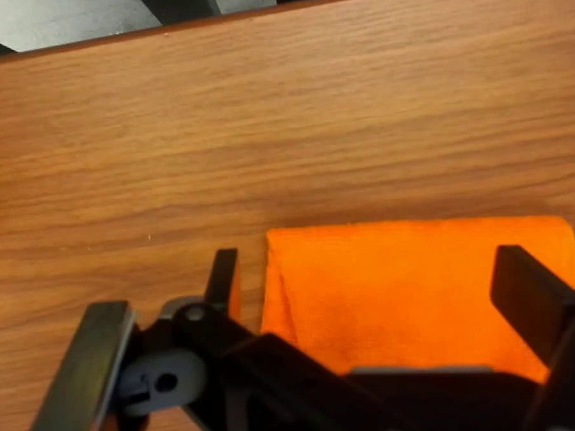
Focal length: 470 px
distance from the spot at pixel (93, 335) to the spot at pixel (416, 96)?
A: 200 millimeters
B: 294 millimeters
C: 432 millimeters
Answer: A: 200 millimeters
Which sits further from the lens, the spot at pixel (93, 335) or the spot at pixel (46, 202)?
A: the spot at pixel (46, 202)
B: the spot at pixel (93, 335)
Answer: A: the spot at pixel (46, 202)
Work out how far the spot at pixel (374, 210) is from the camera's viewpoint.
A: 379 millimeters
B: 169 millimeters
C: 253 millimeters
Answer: C: 253 millimeters
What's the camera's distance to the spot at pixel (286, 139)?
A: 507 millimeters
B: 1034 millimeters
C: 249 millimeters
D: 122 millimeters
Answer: C: 249 millimeters
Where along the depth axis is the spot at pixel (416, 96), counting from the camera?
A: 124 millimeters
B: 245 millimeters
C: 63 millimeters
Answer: B: 245 millimeters
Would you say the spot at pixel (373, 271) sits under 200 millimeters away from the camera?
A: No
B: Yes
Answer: A: No
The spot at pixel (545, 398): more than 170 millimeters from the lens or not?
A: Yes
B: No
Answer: B: No
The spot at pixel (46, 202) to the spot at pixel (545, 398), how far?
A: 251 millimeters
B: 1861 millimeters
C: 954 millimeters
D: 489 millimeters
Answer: A: 251 millimeters
